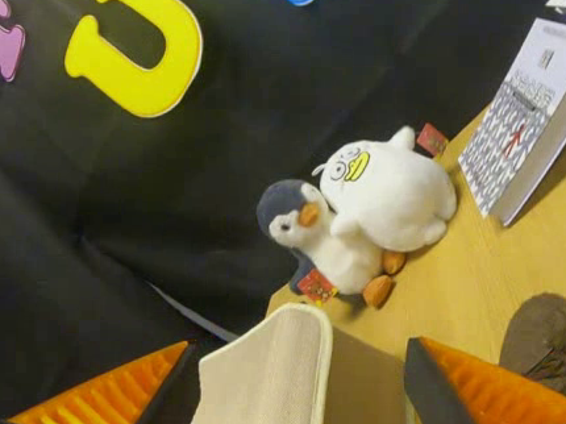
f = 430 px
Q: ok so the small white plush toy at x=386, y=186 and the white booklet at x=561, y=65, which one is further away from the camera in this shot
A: The small white plush toy
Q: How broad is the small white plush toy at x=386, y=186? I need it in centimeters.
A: 16.2cm
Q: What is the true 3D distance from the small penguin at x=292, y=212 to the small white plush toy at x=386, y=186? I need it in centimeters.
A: 12.8cm
